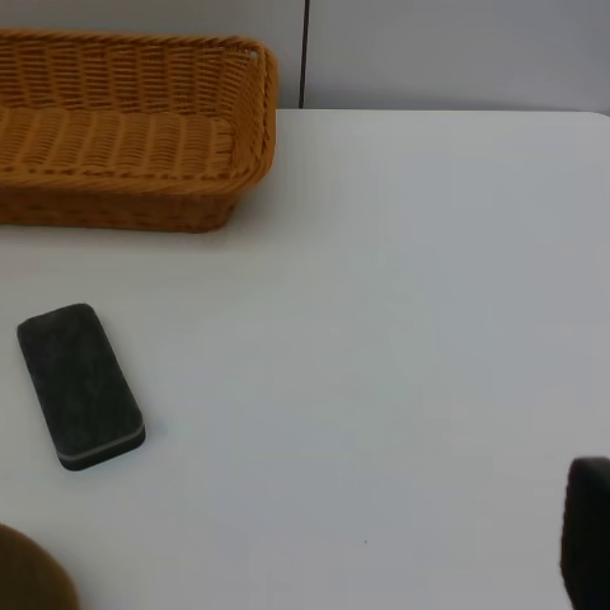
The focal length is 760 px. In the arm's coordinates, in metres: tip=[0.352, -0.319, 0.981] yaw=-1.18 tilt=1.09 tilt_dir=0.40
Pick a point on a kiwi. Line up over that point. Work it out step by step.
Kiwi: at (27, 564)
Spot straight below the gripper: below the image
Error right in the image ≈ -0.112 m
Error up in the image ≈ 0.090 m
Image right, in the arm's axes = (cos(yaw), sin(yaw)) = (cos(-1.18), sin(-1.18)) = (0.381, -0.925)
Image up, in the arm's axes = (-sin(yaw), cos(yaw)) = (0.925, 0.381)
Move = error right · image right + error up · image up = -0.112 · (0.381, -0.925) + 0.090 · (0.925, 0.381) = (0.041, 0.138) m
Goal = tip + move = (0.352, -0.319) + (0.041, 0.138) = (0.393, -0.181) m
Distance to move = √(0.041² + 0.138²) = 0.144 m
Already lined up (within 0.02 m)? 0.144 ≥ 0.02, so no
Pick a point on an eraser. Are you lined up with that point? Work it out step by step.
Eraser: at (80, 385)
Spot straight below the gripper: below the image
Error right in the image ≈ -0.105 m
Error up in the image ≈ 0.201 m
Image right, in the arm's axes = (cos(yaw), sin(yaw)) = (cos(-1.18), sin(-1.18)) = (0.381, -0.925)
Image up, in the arm's axes = (-sin(yaw), cos(yaw)) = (0.925, 0.381)
Move = error right · image right + error up · image up = -0.105 · (0.381, -0.925) + 0.201 · (0.925, 0.381) = (0.146, 0.174) m
Goal = tip + move = (0.352, -0.319) + (0.146, 0.174) = (0.498, -0.145) m
Distance to move = √(0.146² + 0.174²) = 0.227 m
Lined up (within 0.02 m)? 0.227 ≥ 0.02, so no
